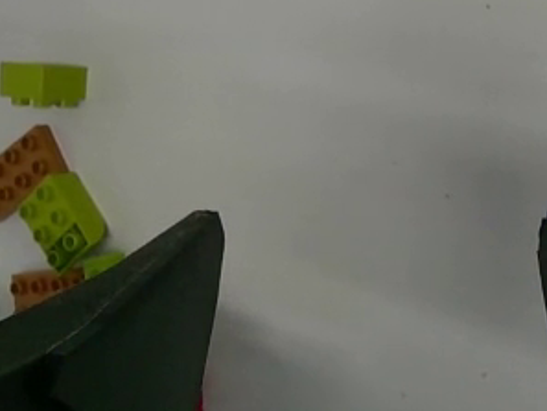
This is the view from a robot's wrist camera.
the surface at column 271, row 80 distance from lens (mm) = 363
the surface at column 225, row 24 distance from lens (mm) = 374
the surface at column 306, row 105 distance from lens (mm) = 355
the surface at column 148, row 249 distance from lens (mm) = 125
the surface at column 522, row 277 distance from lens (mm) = 309
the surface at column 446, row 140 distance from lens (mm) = 320
